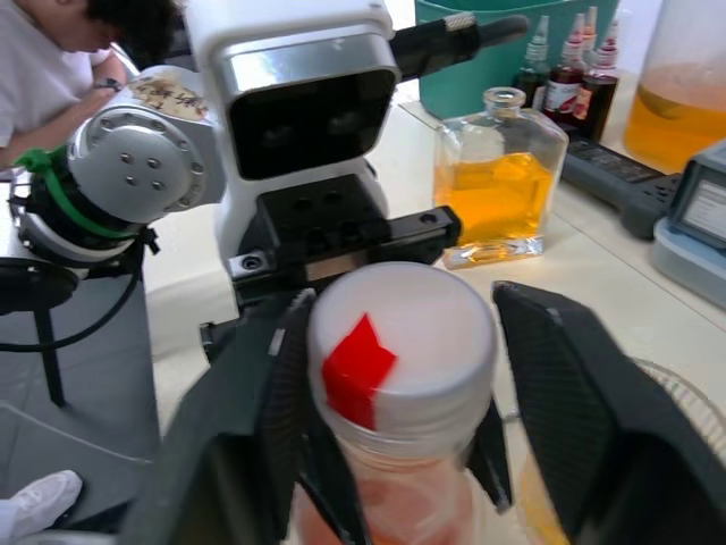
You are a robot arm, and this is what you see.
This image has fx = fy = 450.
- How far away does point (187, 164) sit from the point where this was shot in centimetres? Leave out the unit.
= 20.6
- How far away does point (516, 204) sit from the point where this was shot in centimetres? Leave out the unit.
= 36.6
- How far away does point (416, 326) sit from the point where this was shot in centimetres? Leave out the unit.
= 9.5
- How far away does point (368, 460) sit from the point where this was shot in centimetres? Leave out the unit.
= 9.6
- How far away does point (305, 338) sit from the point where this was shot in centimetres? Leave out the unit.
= 9.3
